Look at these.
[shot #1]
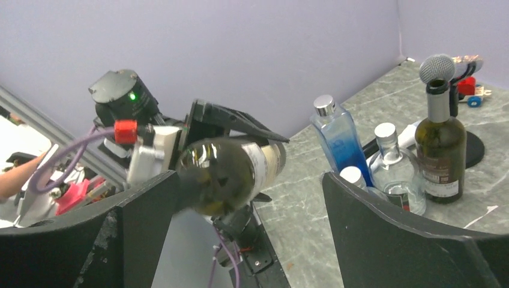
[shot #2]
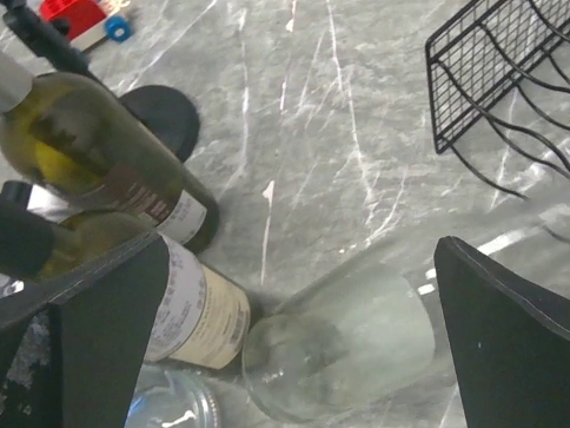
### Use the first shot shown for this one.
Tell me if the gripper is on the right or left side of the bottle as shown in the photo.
left

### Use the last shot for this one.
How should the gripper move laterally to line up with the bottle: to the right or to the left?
left

